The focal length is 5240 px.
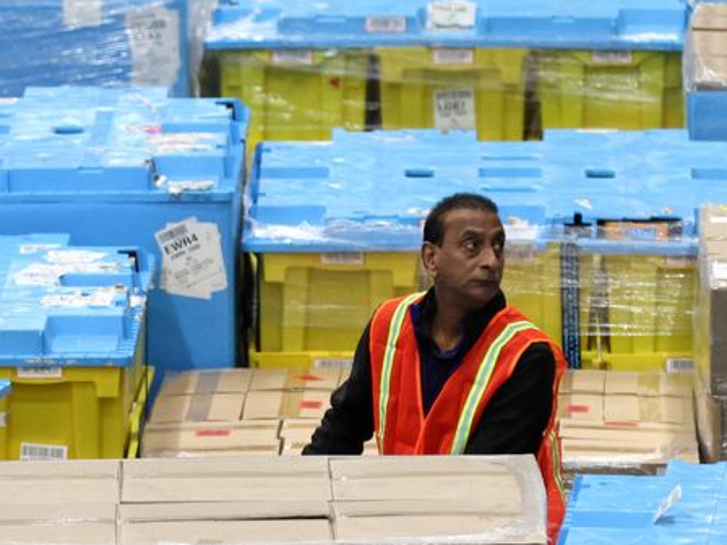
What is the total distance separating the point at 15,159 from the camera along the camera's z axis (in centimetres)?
1840

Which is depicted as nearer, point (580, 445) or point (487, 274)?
point (487, 274)

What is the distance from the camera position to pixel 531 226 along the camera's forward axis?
18.0 metres

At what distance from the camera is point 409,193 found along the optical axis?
18.6 metres

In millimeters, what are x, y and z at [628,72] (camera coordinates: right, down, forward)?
(1067, -806, 21071)

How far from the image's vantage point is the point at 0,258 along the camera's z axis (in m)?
17.6

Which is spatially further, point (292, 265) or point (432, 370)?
point (292, 265)

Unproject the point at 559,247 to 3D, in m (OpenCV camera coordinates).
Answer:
(0.67, -0.09, 17.96)

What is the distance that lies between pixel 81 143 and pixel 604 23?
312cm

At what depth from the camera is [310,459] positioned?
41.0 feet

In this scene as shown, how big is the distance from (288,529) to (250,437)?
17.5ft

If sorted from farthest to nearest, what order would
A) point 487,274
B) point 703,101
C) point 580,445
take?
point 703,101, point 580,445, point 487,274

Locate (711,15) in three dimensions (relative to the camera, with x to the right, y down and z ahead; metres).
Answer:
(1.36, -1.00, 20.45)

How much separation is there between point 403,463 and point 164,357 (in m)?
5.89

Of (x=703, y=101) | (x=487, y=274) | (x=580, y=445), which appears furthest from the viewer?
(x=703, y=101)

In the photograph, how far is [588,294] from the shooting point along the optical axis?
59.2 ft

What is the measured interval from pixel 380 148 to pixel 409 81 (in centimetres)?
177

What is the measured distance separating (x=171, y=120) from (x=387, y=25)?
2.09 metres

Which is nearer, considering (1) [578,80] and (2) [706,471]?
(2) [706,471]

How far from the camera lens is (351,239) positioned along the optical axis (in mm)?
18040

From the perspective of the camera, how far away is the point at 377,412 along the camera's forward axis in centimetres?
1382

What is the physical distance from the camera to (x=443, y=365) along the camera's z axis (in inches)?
537

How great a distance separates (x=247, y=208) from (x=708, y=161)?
1.81 meters
